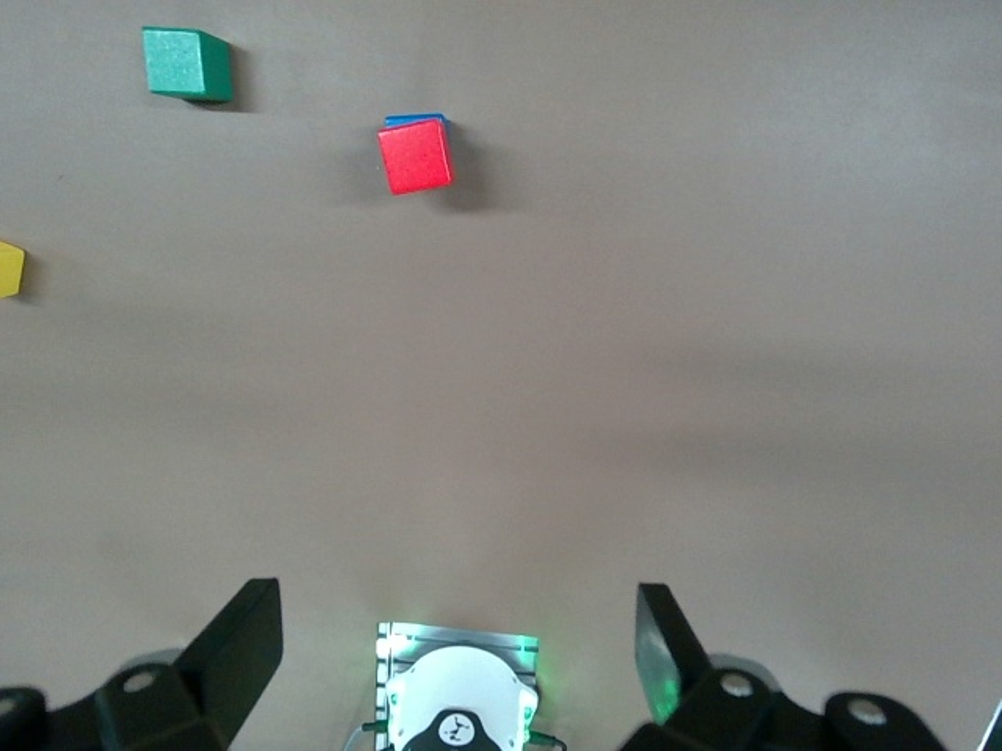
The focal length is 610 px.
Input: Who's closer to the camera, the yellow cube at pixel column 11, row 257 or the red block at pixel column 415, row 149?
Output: The red block
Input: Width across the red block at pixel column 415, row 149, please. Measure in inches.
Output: 2.0 inches
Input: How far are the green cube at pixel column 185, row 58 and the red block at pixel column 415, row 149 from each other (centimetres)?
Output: 21.6 centimetres
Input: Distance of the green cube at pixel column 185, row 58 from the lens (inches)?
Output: 19.6 inches
